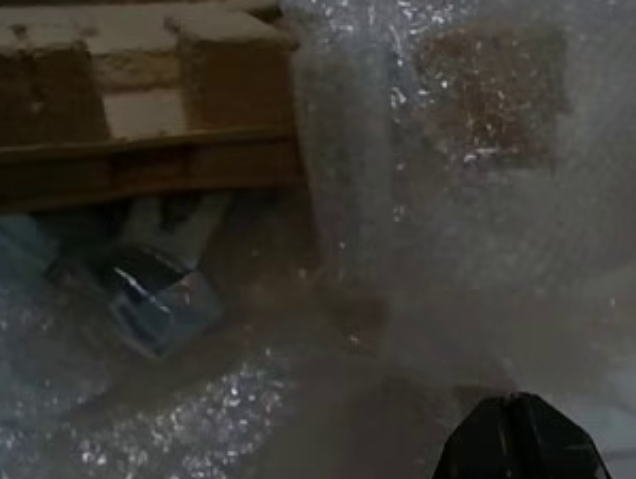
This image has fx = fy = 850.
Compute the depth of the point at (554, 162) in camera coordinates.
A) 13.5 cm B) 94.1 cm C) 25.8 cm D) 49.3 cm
D)
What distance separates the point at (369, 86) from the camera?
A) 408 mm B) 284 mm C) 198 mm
A)
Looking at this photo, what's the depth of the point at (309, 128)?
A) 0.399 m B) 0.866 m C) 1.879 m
A)
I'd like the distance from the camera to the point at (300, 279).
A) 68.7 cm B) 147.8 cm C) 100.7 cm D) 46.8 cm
D)
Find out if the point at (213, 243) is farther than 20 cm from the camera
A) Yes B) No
A)
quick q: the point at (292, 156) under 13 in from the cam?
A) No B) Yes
A)
